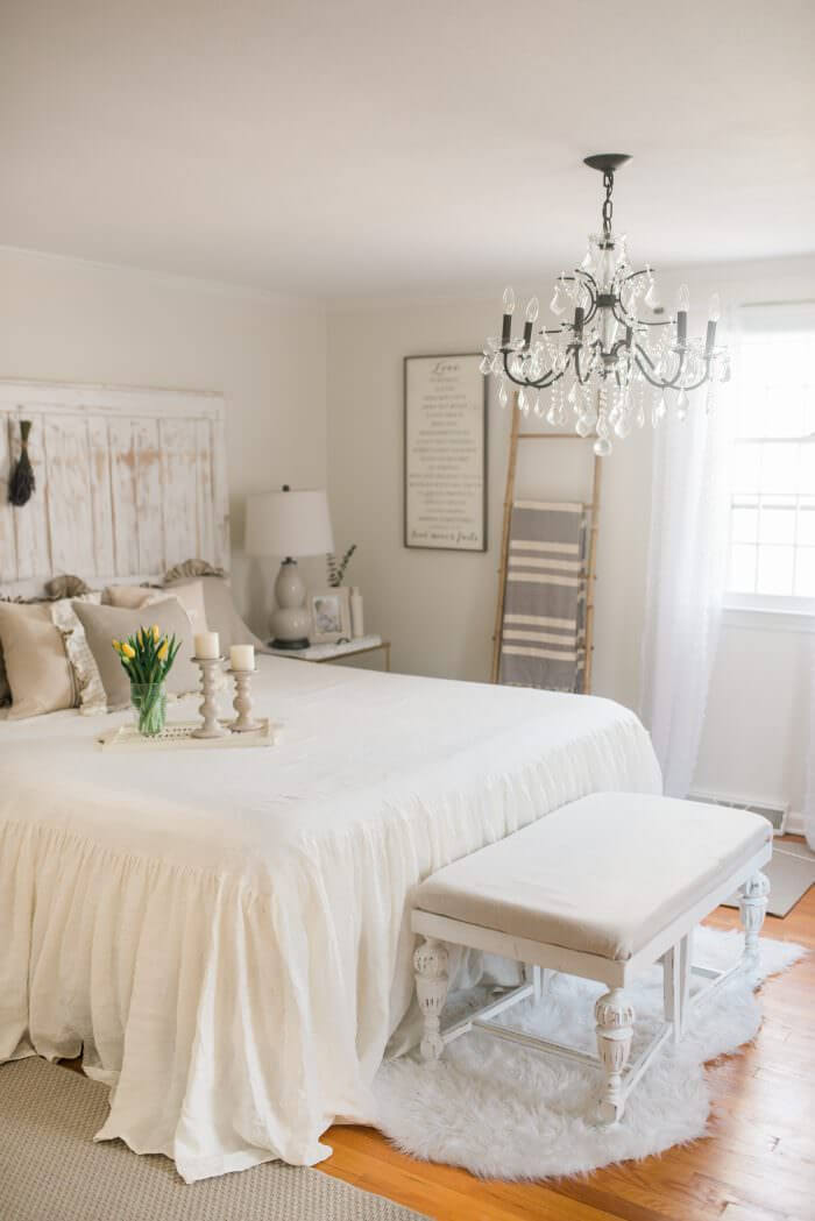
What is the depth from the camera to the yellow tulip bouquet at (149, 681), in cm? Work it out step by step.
Edges: (132, 633), (160, 734)
Real size across the view ≈ 32.2 cm
Apparent size = √((160 − 132)² + (734 − 633)²) = 105 px
Focal length ≈ 1120 px
Depth = focal length × real size / apparent size = 1120 × 32.2 / 105 = 343.5 cm
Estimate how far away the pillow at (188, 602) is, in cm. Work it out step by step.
Edges: (185, 581), (195, 634)
Real size across the view ≈ 22.4 cm
Apparent size = √((195 − 185)² + (634 − 581)²) = 54 px
Depth = focal length × real size / apparent size = 1120 × 22.4 / 54 = 464.6 cm
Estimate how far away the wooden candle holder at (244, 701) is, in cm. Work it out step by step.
Edges: (244, 669), (244, 733)
Real size across the view ≈ 20.0 cm
Apparent size = 733 − 669 = 64 px
Depth = focal length × real size / apparent size = 1120 × 20.0 / 64 = 350.0 cm
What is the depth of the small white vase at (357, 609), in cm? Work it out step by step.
Edges: (356, 587), (358, 638)
Real size across the view ≈ 25.9 cm
Apparent size = √((358 − 356)² + (638 − 587)²) = 51 px
Depth = focal length × real size / apparent size = 1120 × 25.9 / 51 = 568.8 cm
